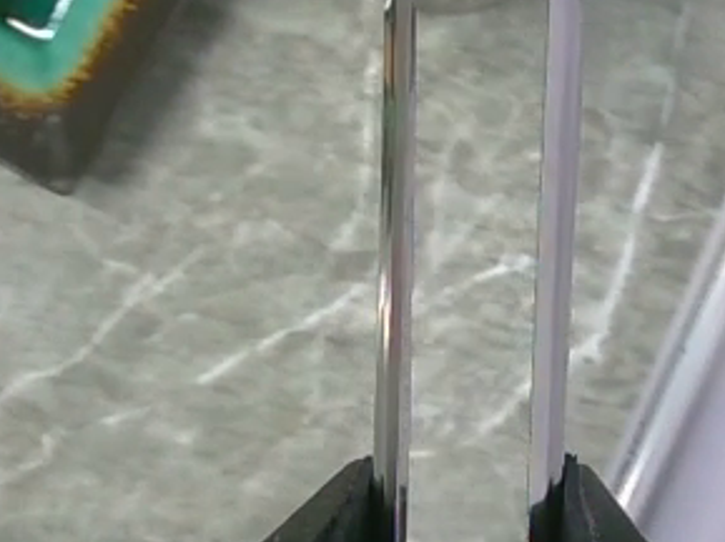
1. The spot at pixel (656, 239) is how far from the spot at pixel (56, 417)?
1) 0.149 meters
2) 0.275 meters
2
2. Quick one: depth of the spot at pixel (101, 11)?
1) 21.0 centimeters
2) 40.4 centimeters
2
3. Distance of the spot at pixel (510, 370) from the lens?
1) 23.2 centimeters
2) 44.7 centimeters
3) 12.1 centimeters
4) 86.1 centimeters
2
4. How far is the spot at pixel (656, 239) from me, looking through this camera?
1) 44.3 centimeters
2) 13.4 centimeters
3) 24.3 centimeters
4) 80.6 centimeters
1
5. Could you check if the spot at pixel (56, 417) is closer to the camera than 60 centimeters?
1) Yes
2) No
1
